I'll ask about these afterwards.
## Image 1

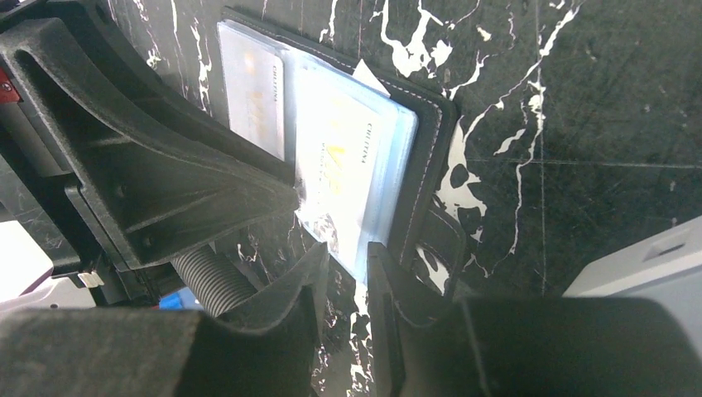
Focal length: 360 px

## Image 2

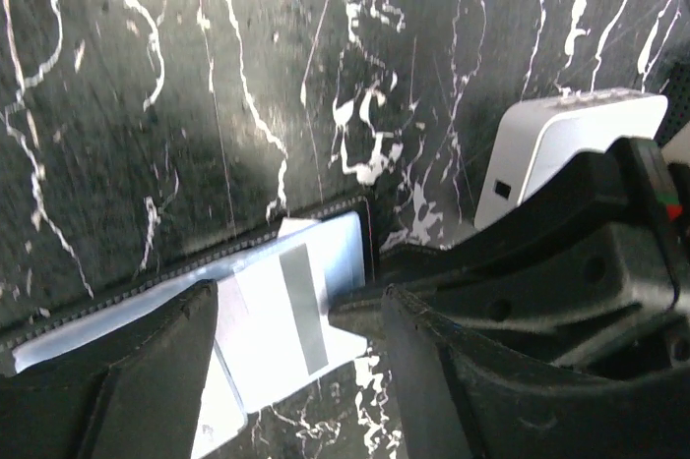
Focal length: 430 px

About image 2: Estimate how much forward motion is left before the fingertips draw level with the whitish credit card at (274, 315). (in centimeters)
1.1
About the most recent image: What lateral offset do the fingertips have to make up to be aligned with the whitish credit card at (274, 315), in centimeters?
1.1 left
